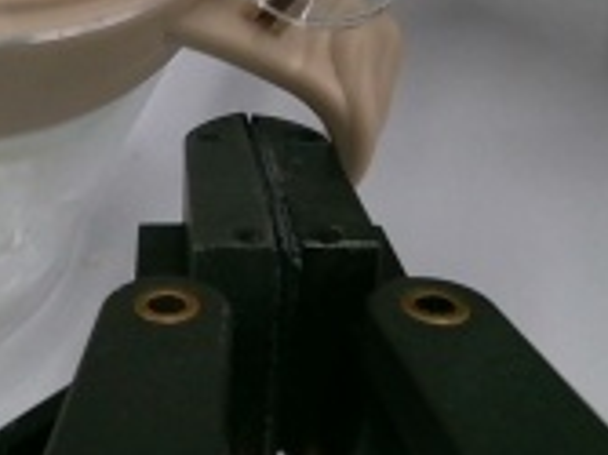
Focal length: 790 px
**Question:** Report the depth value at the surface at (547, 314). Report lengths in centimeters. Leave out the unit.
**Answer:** 21.3

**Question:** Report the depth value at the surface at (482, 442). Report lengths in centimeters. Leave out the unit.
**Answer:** 6.0

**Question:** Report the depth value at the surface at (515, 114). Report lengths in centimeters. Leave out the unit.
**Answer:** 24.3

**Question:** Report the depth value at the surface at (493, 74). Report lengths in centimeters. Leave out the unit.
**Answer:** 24.7

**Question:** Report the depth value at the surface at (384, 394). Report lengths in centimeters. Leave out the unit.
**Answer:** 7.2

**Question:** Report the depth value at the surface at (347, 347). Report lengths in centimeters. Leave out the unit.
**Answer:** 8.6

